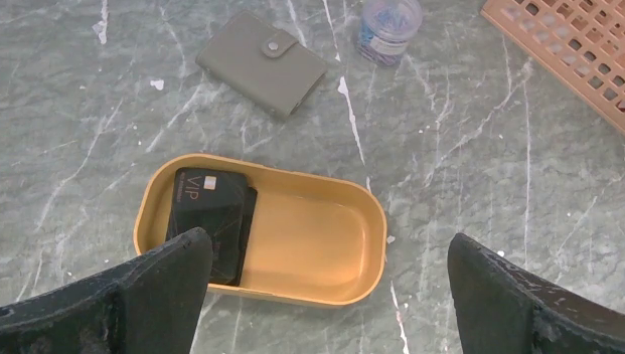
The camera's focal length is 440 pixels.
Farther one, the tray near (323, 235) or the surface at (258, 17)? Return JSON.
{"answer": "surface at (258, 17)"}
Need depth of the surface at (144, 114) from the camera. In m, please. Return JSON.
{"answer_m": 0.404}
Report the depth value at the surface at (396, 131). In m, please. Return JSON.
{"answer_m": 0.439}
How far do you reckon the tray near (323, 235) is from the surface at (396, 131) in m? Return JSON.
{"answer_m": 0.136}
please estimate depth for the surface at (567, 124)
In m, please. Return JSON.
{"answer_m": 0.479}
